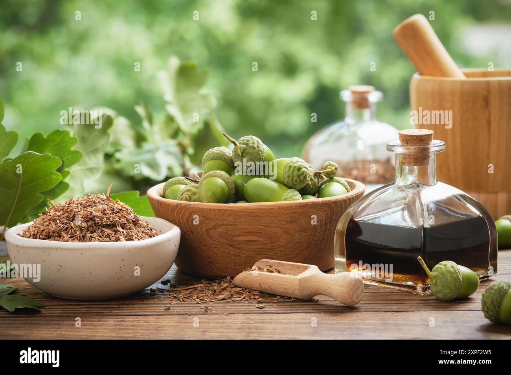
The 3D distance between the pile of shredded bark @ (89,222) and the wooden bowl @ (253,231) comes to 11.2 centimetres.
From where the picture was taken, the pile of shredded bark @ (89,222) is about 58.2 centimetres away.
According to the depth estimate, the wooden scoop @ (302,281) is 57.7 centimetres from the camera.
